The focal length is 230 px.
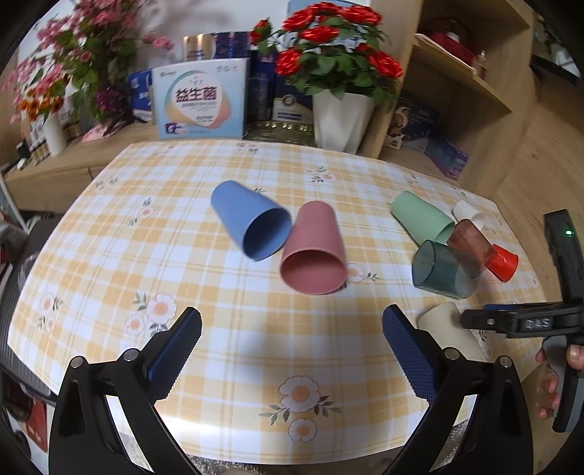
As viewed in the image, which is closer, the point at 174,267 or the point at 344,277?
the point at 344,277

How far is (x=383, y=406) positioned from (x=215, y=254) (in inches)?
10.47

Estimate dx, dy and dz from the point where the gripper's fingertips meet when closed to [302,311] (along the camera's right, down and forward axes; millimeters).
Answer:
(13, 41, 108)

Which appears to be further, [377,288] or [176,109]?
[176,109]

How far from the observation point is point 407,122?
26.56 inches

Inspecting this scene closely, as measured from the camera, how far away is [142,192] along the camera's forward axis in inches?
13.28

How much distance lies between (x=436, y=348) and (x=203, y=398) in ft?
0.645

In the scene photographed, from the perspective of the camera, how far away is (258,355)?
200mm

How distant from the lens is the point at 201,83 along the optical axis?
44.8 cm

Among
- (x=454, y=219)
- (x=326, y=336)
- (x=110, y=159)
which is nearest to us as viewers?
(x=326, y=336)

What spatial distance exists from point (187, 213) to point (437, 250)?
1.174 ft

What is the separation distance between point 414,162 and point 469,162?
0.223 meters

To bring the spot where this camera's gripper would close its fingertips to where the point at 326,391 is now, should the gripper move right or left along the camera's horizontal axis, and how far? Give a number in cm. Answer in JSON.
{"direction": "right", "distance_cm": 3.5}

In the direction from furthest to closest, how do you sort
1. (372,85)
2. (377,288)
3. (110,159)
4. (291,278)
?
(110,159) → (372,85) → (377,288) → (291,278)

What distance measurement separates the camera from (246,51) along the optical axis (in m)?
0.464

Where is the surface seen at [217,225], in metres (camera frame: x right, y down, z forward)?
(-0.104, -0.025, 0.309)

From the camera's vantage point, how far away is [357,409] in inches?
6.71

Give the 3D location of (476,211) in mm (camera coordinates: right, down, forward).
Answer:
(400, -67, 358)

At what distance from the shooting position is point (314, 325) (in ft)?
0.757

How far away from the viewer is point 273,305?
240mm

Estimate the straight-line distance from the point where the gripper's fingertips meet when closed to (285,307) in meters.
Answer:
0.116

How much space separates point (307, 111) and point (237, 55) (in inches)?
12.37

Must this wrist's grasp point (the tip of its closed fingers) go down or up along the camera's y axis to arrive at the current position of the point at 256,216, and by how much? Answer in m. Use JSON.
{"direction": "up", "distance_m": 0.062}

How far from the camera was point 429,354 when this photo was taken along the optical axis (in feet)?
0.214

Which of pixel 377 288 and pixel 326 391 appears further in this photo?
pixel 377 288

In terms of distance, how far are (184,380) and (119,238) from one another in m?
0.228

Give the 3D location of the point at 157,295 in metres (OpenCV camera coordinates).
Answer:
(-0.154, 0.061, 0.223)
